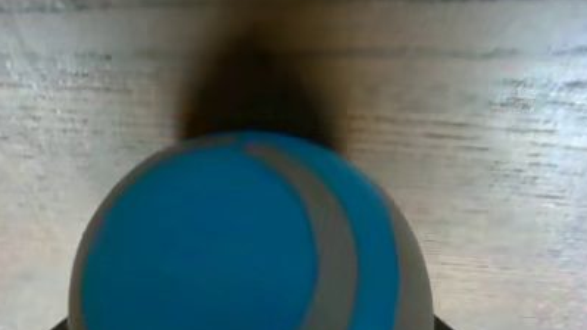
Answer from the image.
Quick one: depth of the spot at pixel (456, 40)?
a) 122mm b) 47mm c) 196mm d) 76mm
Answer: d
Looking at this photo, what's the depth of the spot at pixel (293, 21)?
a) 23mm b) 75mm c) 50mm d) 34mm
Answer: b
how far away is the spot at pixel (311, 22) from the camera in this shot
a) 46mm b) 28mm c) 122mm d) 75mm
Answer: d
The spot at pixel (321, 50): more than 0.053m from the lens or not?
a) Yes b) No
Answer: a
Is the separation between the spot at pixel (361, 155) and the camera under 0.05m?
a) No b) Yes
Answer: a
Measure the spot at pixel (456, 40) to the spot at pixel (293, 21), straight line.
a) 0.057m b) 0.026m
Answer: b
